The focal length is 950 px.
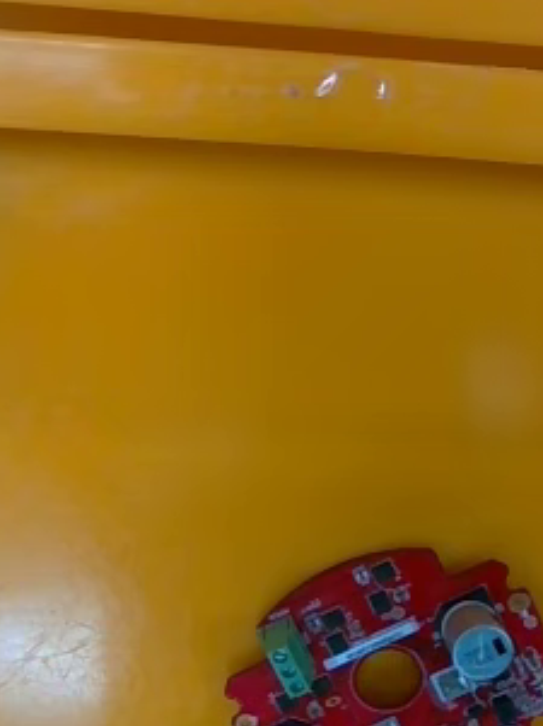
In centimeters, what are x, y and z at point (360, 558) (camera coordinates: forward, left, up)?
(26.0, -2.4, -5.3)

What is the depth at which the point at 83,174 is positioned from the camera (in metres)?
0.216

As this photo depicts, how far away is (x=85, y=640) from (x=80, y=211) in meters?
0.120

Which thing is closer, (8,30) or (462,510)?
(8,30)

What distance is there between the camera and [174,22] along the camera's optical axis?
0.149 m

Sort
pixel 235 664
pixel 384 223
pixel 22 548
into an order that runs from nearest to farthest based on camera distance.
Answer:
1. pixel 384 223
2. pixel 22 548
3. pixel 235 664

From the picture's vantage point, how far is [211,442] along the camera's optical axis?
0.799 ft

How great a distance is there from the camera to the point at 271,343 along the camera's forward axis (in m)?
0.236

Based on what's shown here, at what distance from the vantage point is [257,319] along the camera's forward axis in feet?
0.765

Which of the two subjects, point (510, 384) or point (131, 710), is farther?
point (131, 710)

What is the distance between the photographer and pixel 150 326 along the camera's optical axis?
23.1 cm

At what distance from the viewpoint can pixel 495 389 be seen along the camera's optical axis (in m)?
0.247

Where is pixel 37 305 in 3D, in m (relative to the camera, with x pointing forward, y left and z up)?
(0.226, 0.056, 0.014)

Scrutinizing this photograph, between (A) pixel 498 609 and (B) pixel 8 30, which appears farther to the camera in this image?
(A) pixel 498 609

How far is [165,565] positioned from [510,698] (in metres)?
0.105

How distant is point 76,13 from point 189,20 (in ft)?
0.058

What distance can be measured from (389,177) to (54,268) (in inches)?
3.22

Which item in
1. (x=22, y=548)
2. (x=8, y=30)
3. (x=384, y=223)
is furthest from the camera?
(x=22, y=548)

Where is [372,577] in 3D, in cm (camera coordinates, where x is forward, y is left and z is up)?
(26.1, -2.7, -5.9)

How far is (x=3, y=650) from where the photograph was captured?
0.260 meters

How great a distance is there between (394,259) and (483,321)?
29mm

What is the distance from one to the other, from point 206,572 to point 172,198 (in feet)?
0.336

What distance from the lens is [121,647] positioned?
0.263m
